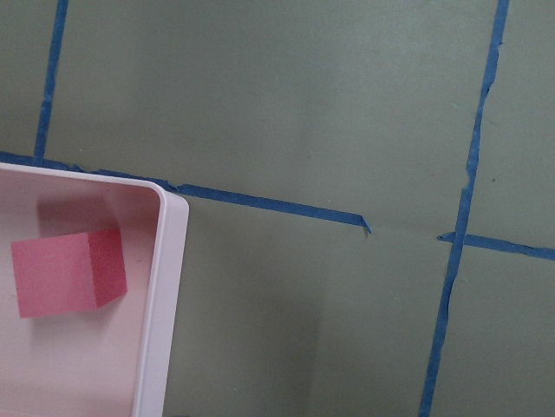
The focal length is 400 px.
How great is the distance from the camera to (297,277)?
371mm

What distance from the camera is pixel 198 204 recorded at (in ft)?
1.221

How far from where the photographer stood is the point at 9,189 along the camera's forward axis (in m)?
0.375

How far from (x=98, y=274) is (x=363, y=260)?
0.228 metres

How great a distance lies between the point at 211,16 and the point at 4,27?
0.196 m

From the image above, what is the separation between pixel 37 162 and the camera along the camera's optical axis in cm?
37.6

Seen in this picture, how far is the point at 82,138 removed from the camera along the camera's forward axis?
37.5 cm

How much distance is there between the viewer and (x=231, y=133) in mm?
371

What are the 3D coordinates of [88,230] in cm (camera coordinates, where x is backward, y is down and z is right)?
(-37.3, 2.2, -17.7)

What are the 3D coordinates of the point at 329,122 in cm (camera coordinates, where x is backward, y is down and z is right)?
(-36.9, -7.8, 4.7)

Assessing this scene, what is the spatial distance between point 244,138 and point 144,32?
0.136 m

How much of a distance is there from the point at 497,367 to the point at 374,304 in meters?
0.127

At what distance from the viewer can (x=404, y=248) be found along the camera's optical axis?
36.8 cm

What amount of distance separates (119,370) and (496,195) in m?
0.384

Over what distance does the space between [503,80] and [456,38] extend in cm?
5.7

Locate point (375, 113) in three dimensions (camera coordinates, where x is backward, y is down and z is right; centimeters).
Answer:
(-36.8, -8.6, 8.8)

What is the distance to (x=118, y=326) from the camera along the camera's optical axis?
1.225 feet

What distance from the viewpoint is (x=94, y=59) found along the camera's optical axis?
14.73 inches
